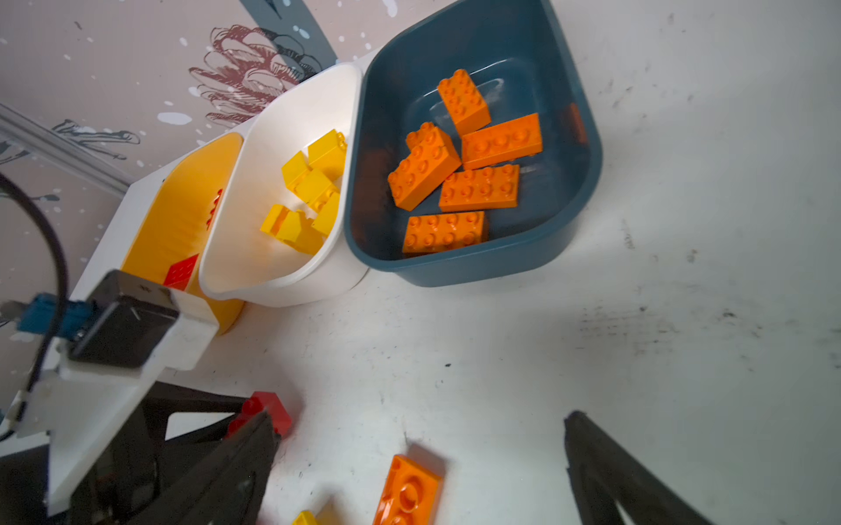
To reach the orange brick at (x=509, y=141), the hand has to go right.
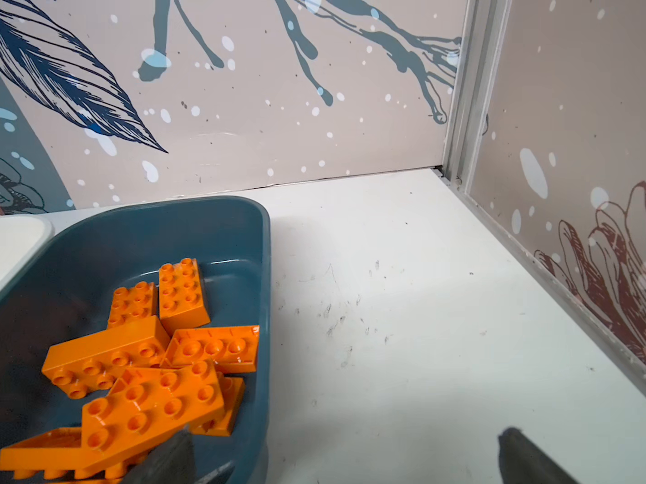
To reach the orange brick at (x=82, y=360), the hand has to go left.
